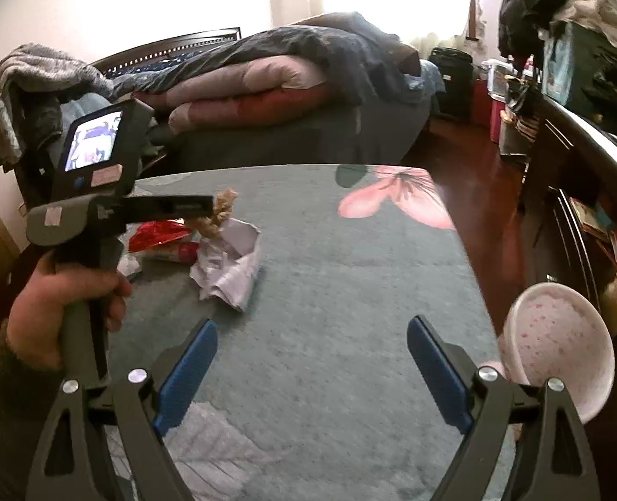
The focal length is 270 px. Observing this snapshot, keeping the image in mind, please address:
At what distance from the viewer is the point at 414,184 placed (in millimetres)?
340

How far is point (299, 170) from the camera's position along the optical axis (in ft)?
1.290

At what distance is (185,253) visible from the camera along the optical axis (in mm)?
251

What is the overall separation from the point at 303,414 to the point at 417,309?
0.118 metres

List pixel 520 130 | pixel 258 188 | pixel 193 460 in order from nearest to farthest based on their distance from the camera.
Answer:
pixel 193 460 → pixel 258 188 → pixel 520 130

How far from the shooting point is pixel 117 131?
0.142 m

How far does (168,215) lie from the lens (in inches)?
7.18

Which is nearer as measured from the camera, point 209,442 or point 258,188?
point 209,442

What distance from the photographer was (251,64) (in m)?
0.510

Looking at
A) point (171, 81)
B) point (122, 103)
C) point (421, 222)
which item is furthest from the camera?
point (171, 81)

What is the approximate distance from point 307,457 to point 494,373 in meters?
0.124

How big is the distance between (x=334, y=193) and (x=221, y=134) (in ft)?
1.602

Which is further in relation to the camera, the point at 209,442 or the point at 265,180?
the point at 265,180

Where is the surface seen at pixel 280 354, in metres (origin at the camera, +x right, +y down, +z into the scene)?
(-0.020, 0.075, 0.184)

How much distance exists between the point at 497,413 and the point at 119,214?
0.206 metres

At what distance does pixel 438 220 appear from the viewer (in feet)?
0.917

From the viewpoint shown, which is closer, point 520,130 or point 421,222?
point 421,222

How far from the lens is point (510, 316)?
10.28 inches

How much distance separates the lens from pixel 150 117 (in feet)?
0.553

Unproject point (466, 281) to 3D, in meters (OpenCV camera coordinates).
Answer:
(0.142, 0.029, 0.213)

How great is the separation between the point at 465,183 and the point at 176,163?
4.819ft

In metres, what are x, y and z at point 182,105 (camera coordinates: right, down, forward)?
(-0.400, -0.453, 0.690)

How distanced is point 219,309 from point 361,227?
164 mm
